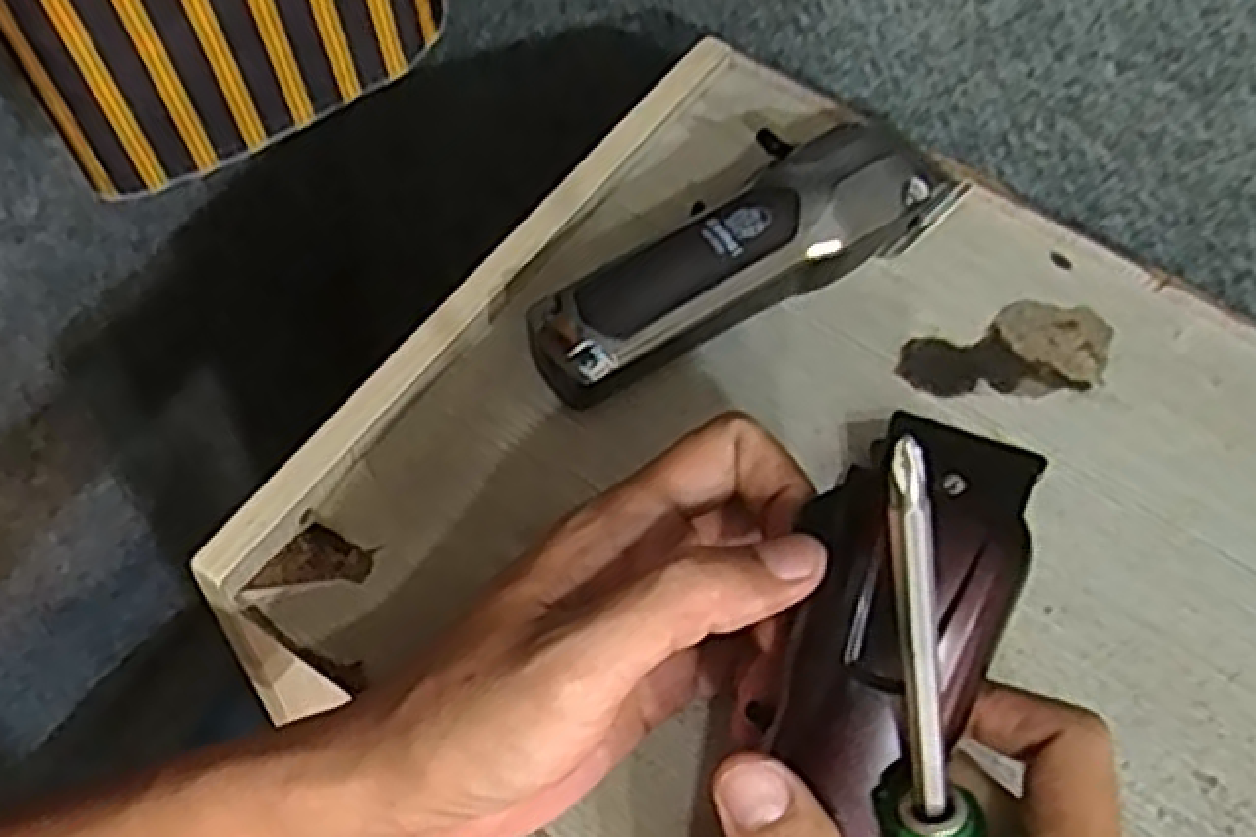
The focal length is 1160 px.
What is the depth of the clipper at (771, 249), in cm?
40.0
